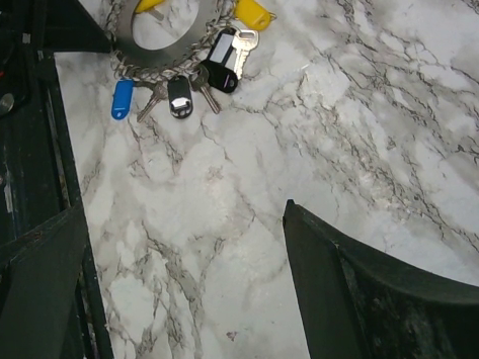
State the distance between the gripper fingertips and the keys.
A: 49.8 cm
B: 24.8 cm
B: 24.8 cm
